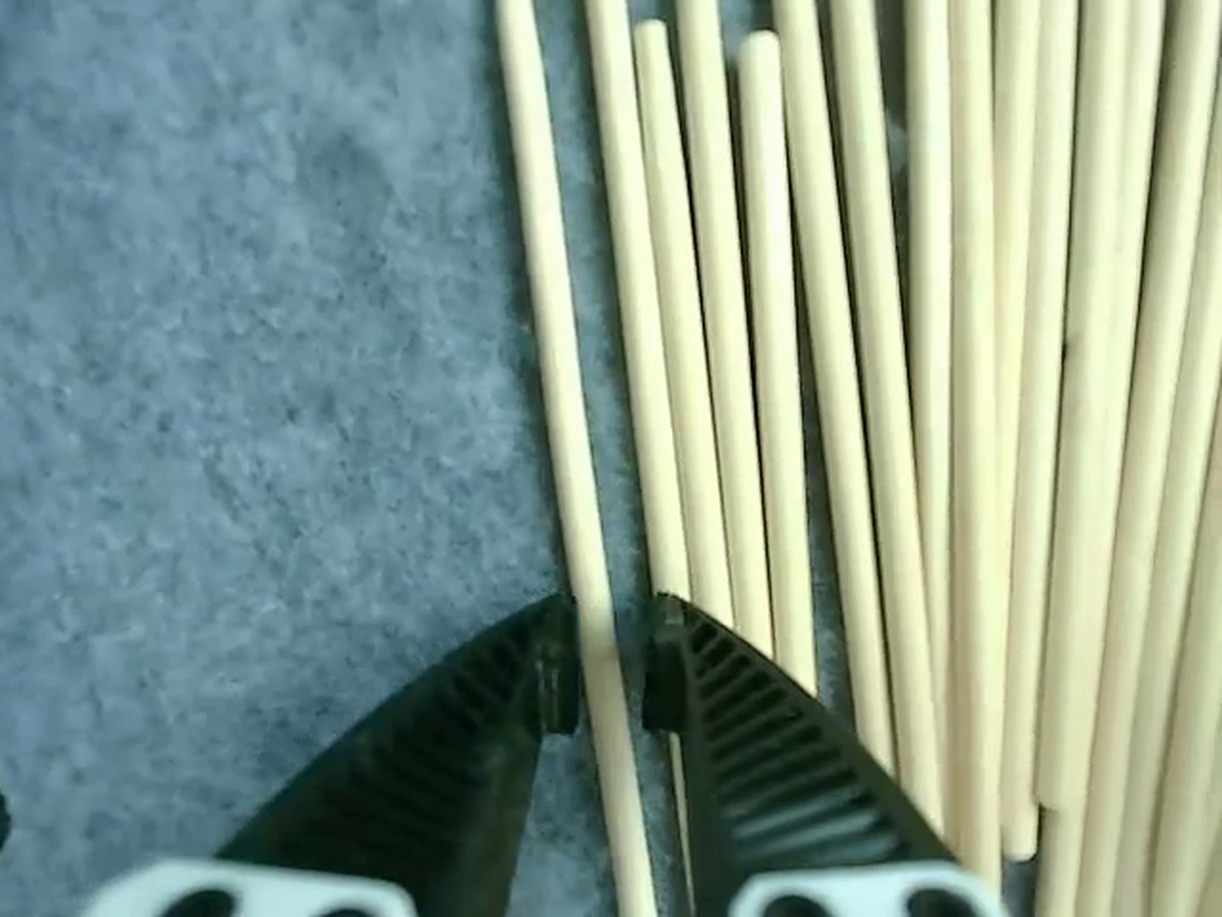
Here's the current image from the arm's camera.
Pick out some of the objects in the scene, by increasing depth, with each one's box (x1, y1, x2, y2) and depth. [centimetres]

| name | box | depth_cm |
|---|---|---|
| thin wooden stick | [905, 0, 953, 762] | 11.8 |
| thin wooden stick | [676, 0, 773, 655] | 11.8 |
| thin wooden stick | [832, 2, 943, 825] | 11.8 |
| thin wooden stick | [498, 0, 657, 917] | 11.9 |
| thin wooden stick | [775, 0, 934, 770] | 11.9 |
| thin wooden stick | [739, 32, 817, 693] | 12.0 |
| thin wooden stick | [993, 0, 1043, 611] | 12.0 |
| thin wooden stick | [1113, 0, 1222, 907] | 12.1 |
| thin wooden stick | [634, 21, 733, 627] | 12.1 |
| thin wooden stick | [949, 0, 1006, 886] | 12.1 |
| thin wooden stick | [1002, 0, 1079, 860] | 12.2 |
| thin wooden stick | [1037, 0, 1128, 808] | 12.2 |
| thin wooden stick | [1079, 0, 1222, 915] | 12.3 |
| thin wooden stick | [586, 0, 689, 596] | 12.4 |

